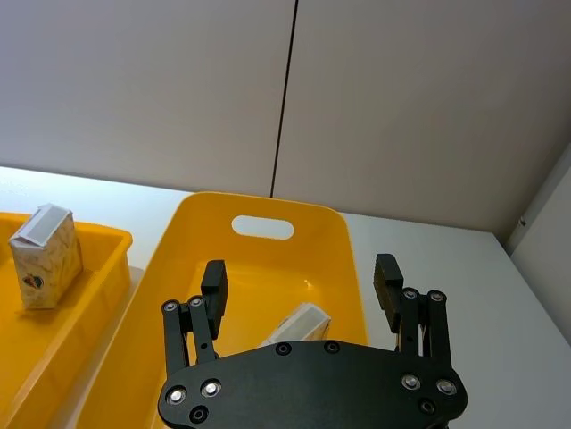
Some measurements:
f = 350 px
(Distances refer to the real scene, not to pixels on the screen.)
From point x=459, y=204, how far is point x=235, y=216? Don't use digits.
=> Forty-three centimetres.
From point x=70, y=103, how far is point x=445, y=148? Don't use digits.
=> Sixty centimetres.
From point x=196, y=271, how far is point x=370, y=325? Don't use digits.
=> Twenty-five centimetres.
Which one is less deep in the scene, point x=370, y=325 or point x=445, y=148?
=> Point x=370, y=325.
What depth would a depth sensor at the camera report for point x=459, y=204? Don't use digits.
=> Sixty-four centimetres.
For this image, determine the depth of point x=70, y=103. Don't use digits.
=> Fifty-four centimetres.
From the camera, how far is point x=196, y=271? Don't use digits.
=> Forty-eight centimetres.
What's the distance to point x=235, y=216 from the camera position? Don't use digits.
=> Forty-six centimetres.
